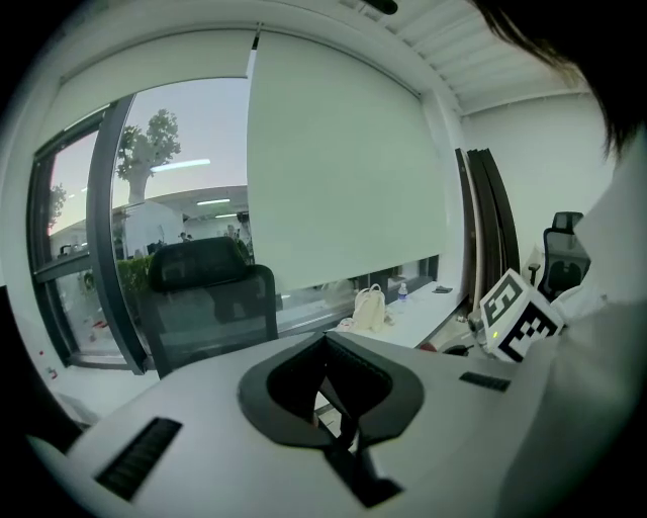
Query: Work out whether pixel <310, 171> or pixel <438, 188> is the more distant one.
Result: pixel <438, 188>
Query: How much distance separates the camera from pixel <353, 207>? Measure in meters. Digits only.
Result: 0.826
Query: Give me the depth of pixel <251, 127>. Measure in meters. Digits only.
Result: 0.551
